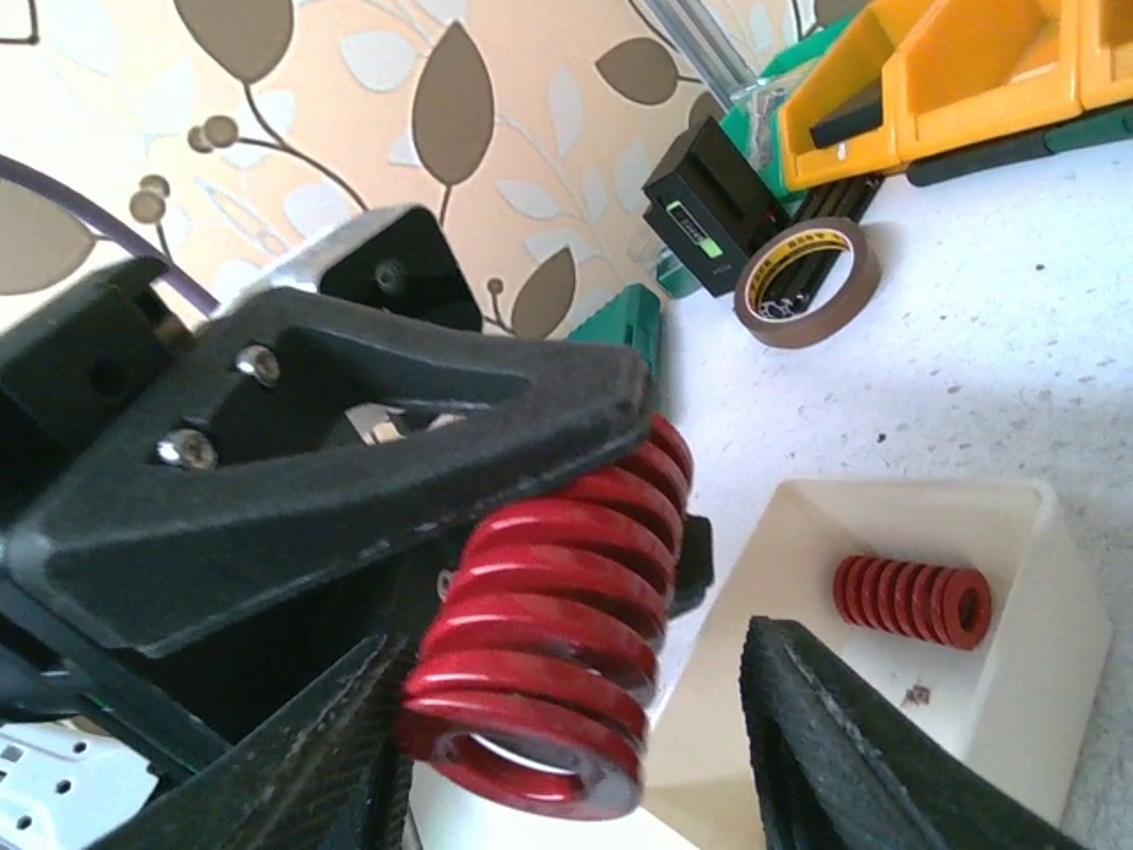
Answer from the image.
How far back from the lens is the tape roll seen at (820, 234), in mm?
Looking through the camera, the tape roll seen at (820, 234) is about 491 mm away.
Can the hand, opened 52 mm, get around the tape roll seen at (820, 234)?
no
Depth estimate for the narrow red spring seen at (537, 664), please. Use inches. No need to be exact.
The distance between the lens and the narrow red spring seen at (537, 664) is 3 in.
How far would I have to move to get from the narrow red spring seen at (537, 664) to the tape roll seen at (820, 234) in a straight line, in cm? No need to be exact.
The narrow red spring seen at (537, 664) and the tape roll seen at (820, 234) are 48 cm apart.
